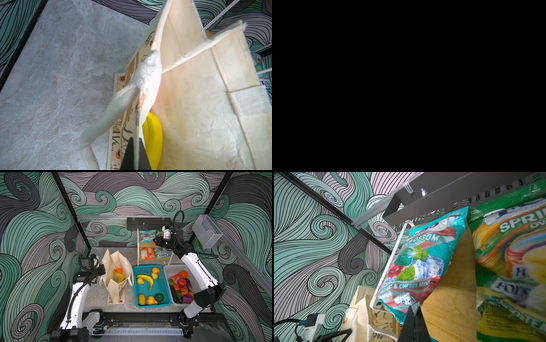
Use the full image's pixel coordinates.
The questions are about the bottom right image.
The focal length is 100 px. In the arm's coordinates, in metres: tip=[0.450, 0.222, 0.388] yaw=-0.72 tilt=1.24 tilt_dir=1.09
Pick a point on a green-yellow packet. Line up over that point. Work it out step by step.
Green-yellow packet: pixel (509, 248)
Going straight down, the gripper lands at: (412, 310)
Offset right in the image ~ 0.094 m
Offset up in the image ~ 0.034 m
Image right, in the arm's axes = (cos(yaw), sin(yaw)) = (cos(-0.72), sin(-0.72)) = (0.752, -0.659)
Image up, in the arm's axes = (-sin(yaw), cos(yaw)) = (0.659, 0.752)
Move = offset right * image right + offset up * image up = 0.094 * (0.752, -0.659) + 0.034 * (0.659, 0.752) = (0.093, -0.036) m
New position = tip + move = (0.450, 0.222) + (0.093, -0.036) = (0.543, 0.186) m
Length of the move = sqrt(0.093**2 + (-0.036)**2) = 0.100 m
Lined up before moving (within 0.02 m)? 0.100 >= 0.02, so no
